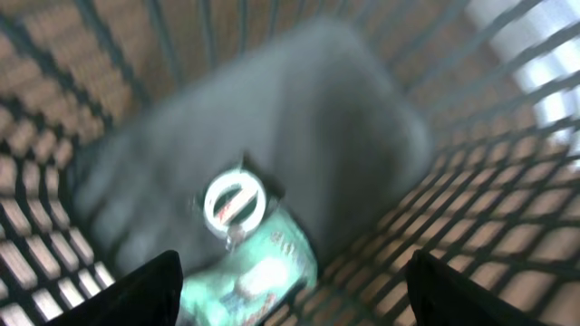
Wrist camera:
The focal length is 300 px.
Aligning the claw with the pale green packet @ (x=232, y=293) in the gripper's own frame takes 0.052 metres left and 0.141 metres down.
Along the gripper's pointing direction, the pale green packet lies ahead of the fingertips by 0.108 metres.
